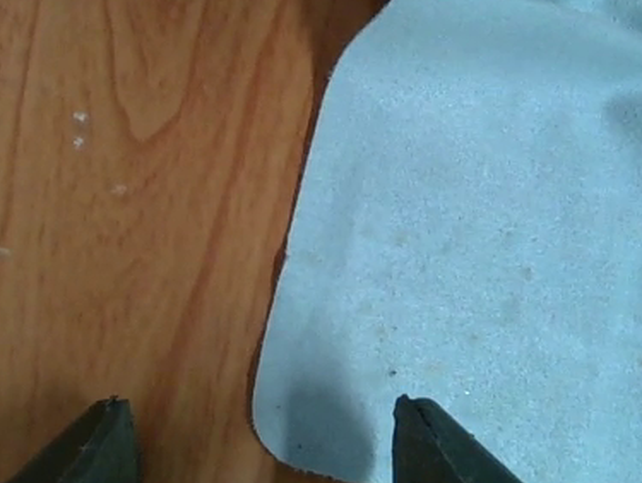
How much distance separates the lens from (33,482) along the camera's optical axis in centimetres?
6.7

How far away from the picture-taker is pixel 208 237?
107 millimetres

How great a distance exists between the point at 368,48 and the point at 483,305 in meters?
0.05

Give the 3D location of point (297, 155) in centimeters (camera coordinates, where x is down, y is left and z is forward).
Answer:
(-1.5, 0.4, 11.3)

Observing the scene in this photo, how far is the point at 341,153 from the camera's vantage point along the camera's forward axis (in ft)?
0.38

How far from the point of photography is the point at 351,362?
0.11 m

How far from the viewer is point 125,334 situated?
101mm

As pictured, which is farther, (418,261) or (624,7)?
(624,7)

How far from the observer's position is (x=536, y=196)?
0.409 ft

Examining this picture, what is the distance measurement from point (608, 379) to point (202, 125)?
0.08 metres

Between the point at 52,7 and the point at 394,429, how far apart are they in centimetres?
8.7

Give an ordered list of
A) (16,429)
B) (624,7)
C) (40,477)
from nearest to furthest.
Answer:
(40,477), (16,429), (624,7)

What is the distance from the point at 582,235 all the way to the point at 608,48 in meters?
0.04

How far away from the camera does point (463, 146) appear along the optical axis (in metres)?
0.12

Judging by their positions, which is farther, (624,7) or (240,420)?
(624,7)

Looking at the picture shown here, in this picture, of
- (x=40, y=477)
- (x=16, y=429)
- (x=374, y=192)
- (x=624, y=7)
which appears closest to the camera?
(x=40, y=477)

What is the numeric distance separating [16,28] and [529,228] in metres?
0.10

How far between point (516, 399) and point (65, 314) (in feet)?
0.24

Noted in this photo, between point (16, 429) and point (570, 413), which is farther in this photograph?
point (570, 413)

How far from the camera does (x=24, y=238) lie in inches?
3.90

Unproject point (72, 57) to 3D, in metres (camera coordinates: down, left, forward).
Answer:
(-0.030, 0.041, 0.105)

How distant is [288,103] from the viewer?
114 mm

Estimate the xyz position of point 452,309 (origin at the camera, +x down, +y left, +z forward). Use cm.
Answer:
(1.1, -2.2, 11.7)
